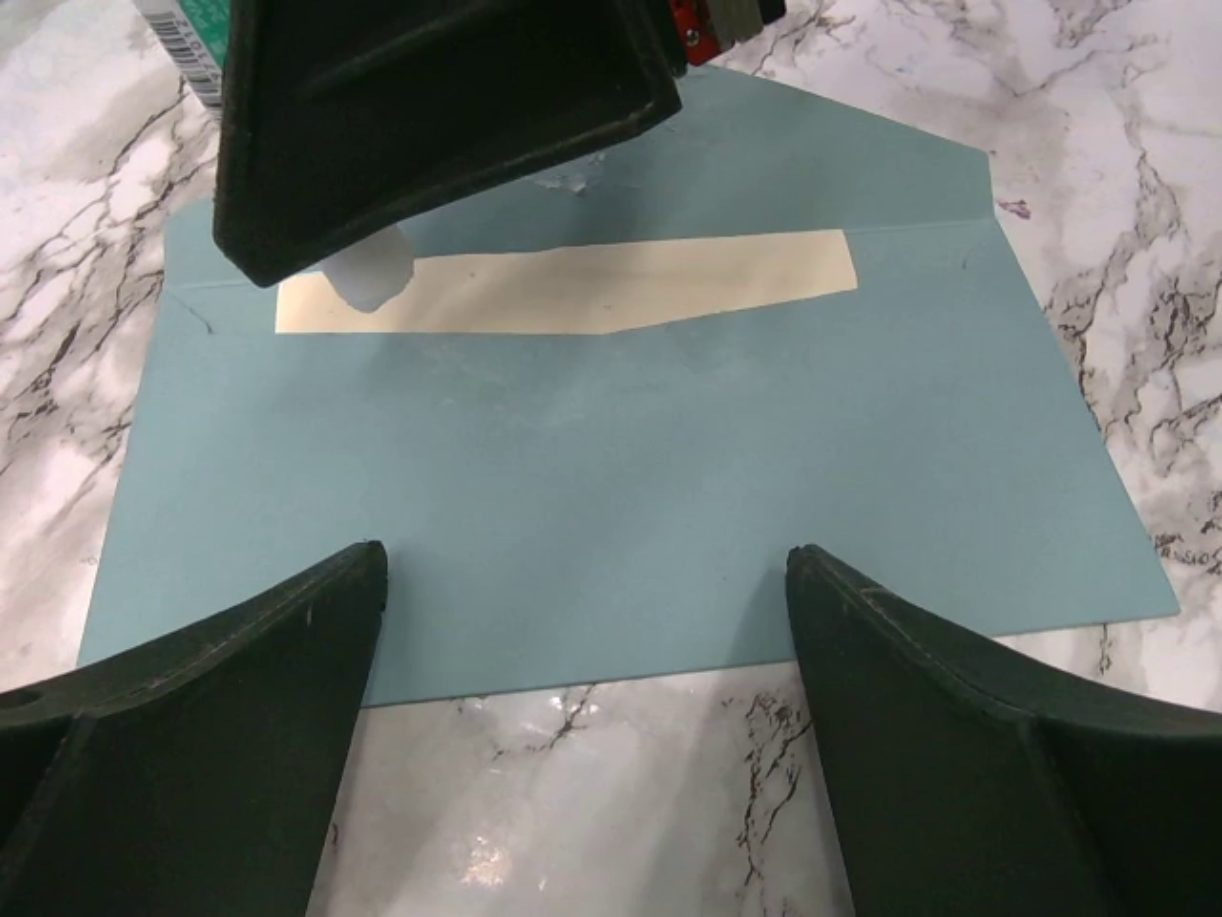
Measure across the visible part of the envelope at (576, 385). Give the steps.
Real size ≈ 22.1 cm
Edge pixels: (129, 438), (1049, 330)
Size in the image = √((1049 − 129)² + (438 − 330)²) = 926 px
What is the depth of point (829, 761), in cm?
12.2
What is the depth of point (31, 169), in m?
0.212
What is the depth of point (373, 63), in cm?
10.6
